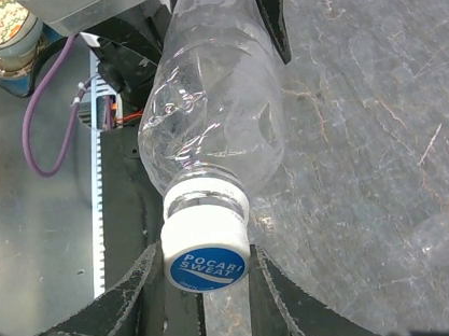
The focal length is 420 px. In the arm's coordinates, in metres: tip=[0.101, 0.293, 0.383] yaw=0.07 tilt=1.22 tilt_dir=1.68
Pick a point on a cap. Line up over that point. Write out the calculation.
Cap: pixel (207, 251)
Where the gripper would land: (209, 256)
Error right in the image ≈ 0.002 m
Error up in the image ≈ -0.002 m
Image right, in the arm's axes = (cos(yaw), sin(yaw)) = (cos(0.07), sin(0.07)) = (0.998, 0.070)
Image up, in the arm's axes = (-sin(yaw), cos(yaw)) = (-0.070, 0.998)
Move = error right * image right + error up * image up = 0.002 * (0.998, 0.070) + (-0.002) * (-0.070, 0.998) = (0.002, -0.002) m
New position = tip + move = (0.101, 0.293) + (0.002, -0.002) = (0.103, 0.291) m
Distance to move = sqrt(0.002^2 + (-0.002)^2) = 0.003 m
Lined up before the move (within 0.02 m)? 0.003 < 0.02, so yes
